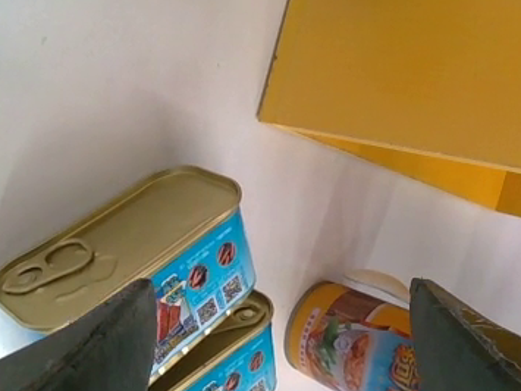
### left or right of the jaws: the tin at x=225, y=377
left

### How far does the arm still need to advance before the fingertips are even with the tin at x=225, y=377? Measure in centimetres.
3 cm

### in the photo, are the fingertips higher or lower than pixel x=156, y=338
higher

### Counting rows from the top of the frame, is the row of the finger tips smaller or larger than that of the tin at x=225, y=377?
smaller

